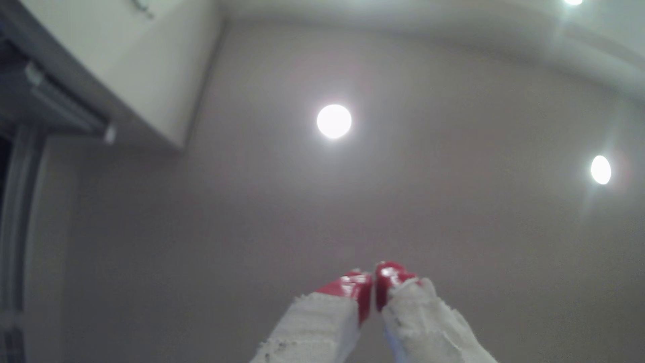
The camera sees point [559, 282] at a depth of 96.5 cm.
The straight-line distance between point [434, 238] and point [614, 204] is 64.2 cm.
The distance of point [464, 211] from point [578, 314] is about 49.1 cm.
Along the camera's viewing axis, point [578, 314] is 94.8 cm out.
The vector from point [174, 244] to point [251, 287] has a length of 22.4 cm.
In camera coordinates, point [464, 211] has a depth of 99.3 cm.
